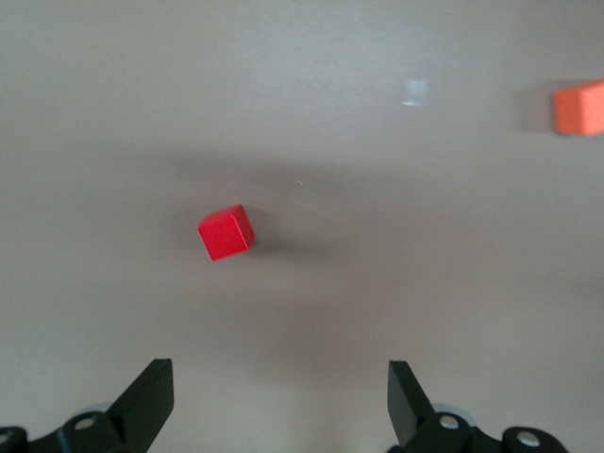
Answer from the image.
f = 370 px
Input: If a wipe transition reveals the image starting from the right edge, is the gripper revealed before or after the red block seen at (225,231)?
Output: before
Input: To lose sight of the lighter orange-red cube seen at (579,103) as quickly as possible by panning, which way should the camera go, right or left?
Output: left
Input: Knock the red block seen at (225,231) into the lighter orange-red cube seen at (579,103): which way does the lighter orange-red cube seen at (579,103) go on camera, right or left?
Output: right
